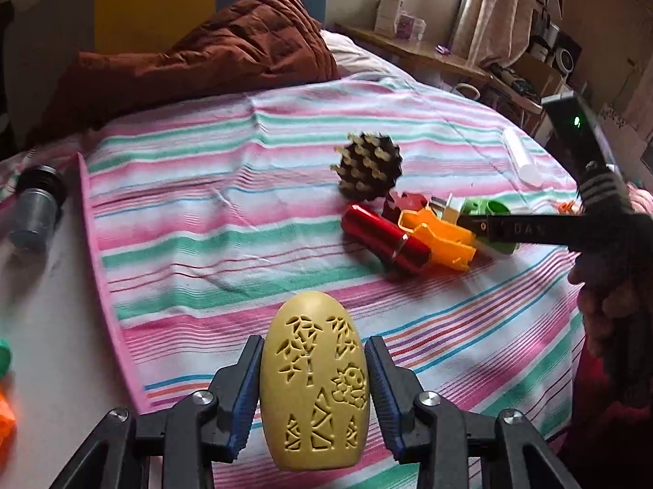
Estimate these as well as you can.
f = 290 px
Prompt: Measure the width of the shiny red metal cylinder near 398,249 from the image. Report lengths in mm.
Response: Roughly 26mm.

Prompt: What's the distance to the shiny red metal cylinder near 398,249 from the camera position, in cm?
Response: The camera is 19.8cm from the shiny red metal cylinder near 398,249.

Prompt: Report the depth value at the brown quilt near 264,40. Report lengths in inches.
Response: The depth is 14.9in.

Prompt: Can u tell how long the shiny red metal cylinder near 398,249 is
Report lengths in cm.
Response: Maybe 7.0cm.

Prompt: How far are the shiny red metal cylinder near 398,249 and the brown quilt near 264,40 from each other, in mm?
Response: Around 433mm.

